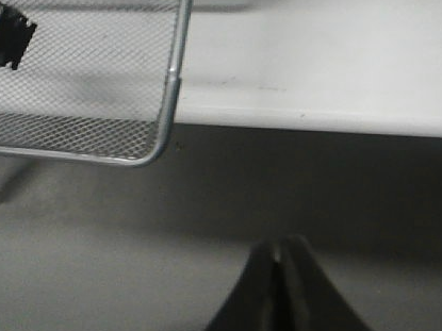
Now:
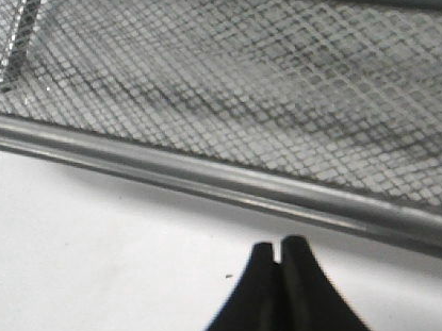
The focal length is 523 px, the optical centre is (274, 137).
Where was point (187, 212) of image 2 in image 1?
[82, 12]
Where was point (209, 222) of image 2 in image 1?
[93, 14]
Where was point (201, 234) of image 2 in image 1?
[90, 20]
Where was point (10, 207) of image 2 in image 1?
out of view
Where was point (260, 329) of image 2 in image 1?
on the gripper
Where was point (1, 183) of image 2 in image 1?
out of view
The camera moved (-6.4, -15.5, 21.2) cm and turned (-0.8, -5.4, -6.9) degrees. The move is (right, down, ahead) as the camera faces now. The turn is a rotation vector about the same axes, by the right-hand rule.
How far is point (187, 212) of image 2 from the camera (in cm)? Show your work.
In image 1: (82, 12)
Lens distortion: small
With the camera's turn undone = (82, 12) rotated by (0.8, 5.4, 6.9) degrees = (152, -11)
Parallax in y = -11 − 212 = -223 px
Pixels from centre = -11 − 137 = -148 px
Depth = (focal length × move down − pixels from centre × move ahead) ÷ parallax = (523 × (-15.5) − (-148) × 21.2) ÷ (-223) = (-8106.5 − (-3137.6)) ÷ (-223) = -4968.9 ÷ (-223) = 22.3 cm
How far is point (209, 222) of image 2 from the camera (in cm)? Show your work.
In image 1: (93, 14)
Lens distortion: small
With the camera's turn undone = (93, 14) rotated by (0.8, 5.4, 6.9) degrees = (162, -8)
Parallax in y = -8 − 222 = -230 px
Pixels from centre = -8 − 137 = -145 px
Depth = (focal length × move down − pixels from centre × move ahead) ÷ parallax = (523 × (-15.5) − (-145) × 21.2) ÷ (-230) = (-8106.5 − (-3074)) ÷ (-230) = -5032.5 ÷ (-230) = 21.9 cm
